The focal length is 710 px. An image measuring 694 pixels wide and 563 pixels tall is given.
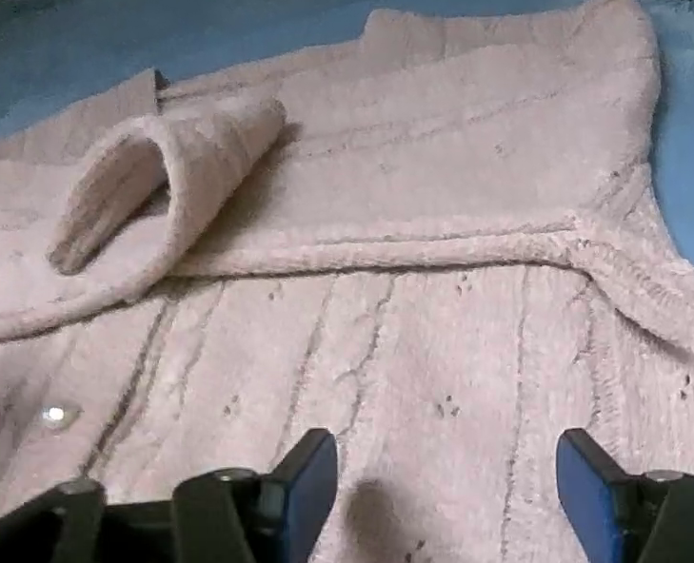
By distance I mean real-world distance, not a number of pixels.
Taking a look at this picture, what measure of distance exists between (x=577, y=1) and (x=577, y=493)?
349 millimetres

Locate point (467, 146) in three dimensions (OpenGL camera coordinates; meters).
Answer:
(0.047, 0.053, -0.271)

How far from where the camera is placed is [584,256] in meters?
0.20

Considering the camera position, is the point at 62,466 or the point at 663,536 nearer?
the point at 663,536

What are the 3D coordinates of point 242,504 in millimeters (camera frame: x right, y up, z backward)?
(-16, -33, -102)

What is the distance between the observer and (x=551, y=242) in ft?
0.70

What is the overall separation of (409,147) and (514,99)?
49 millimetres

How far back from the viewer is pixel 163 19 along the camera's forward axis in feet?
2.09

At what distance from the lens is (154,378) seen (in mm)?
239

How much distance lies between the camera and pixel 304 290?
0.25 meters

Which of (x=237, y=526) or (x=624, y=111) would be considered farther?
(x=624, y=111)

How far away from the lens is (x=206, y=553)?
0.08 meters

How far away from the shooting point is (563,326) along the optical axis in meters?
0.20

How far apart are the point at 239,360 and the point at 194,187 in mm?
72

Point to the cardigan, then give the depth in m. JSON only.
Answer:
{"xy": [396, 298], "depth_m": 0.231}

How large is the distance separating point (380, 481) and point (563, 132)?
14.9 cm

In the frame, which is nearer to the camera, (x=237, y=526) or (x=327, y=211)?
(x=237, y=526)

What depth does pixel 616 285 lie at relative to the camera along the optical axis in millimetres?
192
